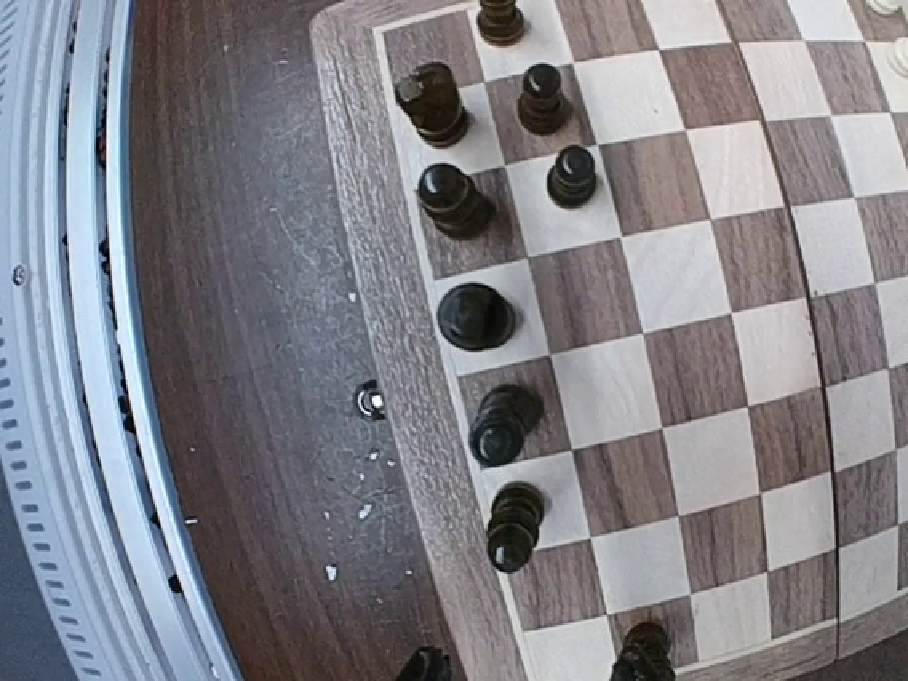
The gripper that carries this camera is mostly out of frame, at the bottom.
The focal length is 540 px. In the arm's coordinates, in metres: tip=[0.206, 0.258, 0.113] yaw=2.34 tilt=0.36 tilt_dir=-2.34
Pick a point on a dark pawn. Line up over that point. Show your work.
Dark pawn: at (517, 512)
Where the gripper would land: (530, 533)
Error right in the image: about -0.004 m
Error up in the image: about 0.015 m
Image right, in the arm's axes = (cos(yaw), sin(yaw)) = (cos(2.34), sin(2.34)) = (-0.696, 0.718)
Image up, in the arm's axes = (-sin(yaw), cos(yaw)) = (-0.718, -0.696)
Move = error right * image right + error up * image up = -0.004 * (-0.696, 0.718) + 0.015 * (-0.718, -0.696) = (-0.008, -0.013) m
New position = tip + move = (0.206, 0.258) + (-0.008, -0.013) = (0.198, 0.245) m
Distance to move = sqrt((-0.008)^2 + (-0.013)^2) = 0.015 m
Lined up before the move (within 0.02 m)? 0.015 < 0.02, so yes
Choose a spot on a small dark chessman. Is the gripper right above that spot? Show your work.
Small dark chessman: at (427, 95)
Where the gripper would land: (530, 533)
Error right in the image: about -0.025 m
Error up in the image: about 0.127 m
Image right, in the arm's axes = (cos(yaw), sin(yaw)) = (cos(2.34), sin(2.34)) = (-0.696, 0.718)
Image up, in the arm's axes = (-sin(yaw), cos(yaw)) = (-0.718, -0.696)
Move = error right * image right + error up * image up = -0.025 * (-0.696, 0.718) + 0.127 * (-0.718, -0.696) = (-0.074, -0.106) m
New position = tip + move = (0.206, 0.258) + (-0.074, -0.106) = (0.132, 0.152) m
Distance to move = sqrt((-0.074)^2 + (-0.106)^2) = 0.129 m
Lined up (within 0.02 m)? 0.129 >= 0.02, so no
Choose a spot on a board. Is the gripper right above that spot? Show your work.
Board: at (740, 358)
Where the gripper would land: (530, 533)
Error right in the image: about 0.068 m
Error up in the image: about 0.056 m
Image right, in the arm's axes = (cos(yaw), sin(yaw)) = (cos(2.34), sin(2.34)) = (-0.696, 0.718)
Image up, in the arm's axes = (-sin(yaw), cos(yaw)) = (-0.718, -0.696)
Move = error right * image right + error up * image up = 0.068 * (-0.696, 0.718) + 0.056 * (-0.718, -0.696) = (-0.088, 0.010) m
New position = tip + move = (0.206, 0.258) + (-0.088, 0.010) = (0.118, 0.268) m
Distance to move = sqrt((-0.088)^2 + 0.010^2) = 0.089 m
Lined up (within 0.02 m)? 0.089 >= 0.02, so no
